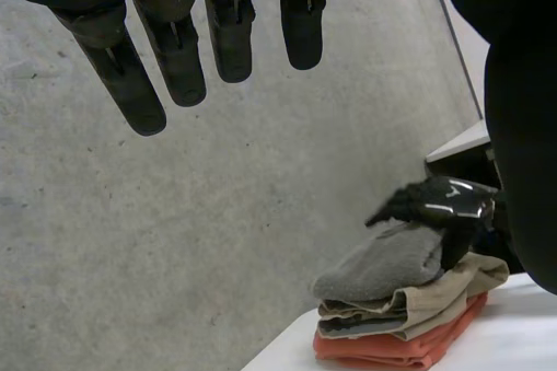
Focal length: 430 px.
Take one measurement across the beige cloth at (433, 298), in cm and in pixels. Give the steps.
Actual span ≈ 27.7 cm
Edge pixels: (320, 335), (508, 274)
Span in pixels = √((508 - 320)² + (335 - 274)²) = 198 px
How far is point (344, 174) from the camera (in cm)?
121.6
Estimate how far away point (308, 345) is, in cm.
76.0
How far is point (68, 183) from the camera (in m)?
0.618
